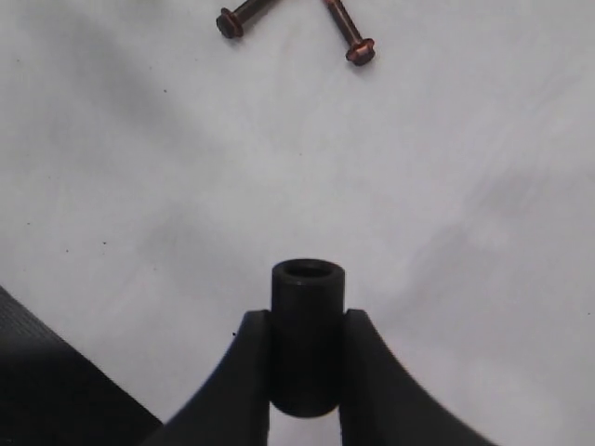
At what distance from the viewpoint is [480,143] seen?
0.999 ft

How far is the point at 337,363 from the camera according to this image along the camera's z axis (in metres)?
0.10

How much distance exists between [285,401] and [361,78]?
24.2cm

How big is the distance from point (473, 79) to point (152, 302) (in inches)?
10.08

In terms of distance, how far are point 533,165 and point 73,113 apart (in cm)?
30.3

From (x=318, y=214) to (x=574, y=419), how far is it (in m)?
0.21

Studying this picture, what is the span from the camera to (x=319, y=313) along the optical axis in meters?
0.10

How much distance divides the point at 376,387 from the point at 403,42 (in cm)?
27.3

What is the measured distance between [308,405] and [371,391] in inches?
1.19

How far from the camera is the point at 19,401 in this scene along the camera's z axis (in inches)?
11.02

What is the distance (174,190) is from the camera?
297mm

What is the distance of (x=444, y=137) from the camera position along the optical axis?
30.4 centimetres

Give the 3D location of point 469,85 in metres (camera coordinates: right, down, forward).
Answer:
(0.112, -0.079, 0.308)

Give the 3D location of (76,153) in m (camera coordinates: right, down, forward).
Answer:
(-0.146, -0.032, 0.297)

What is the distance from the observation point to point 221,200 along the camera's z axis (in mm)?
297

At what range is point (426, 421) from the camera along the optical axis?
7.4 centimetres

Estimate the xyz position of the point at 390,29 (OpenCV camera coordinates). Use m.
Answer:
(0.060, -0.117, 0.310)

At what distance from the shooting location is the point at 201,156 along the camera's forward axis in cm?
29.9
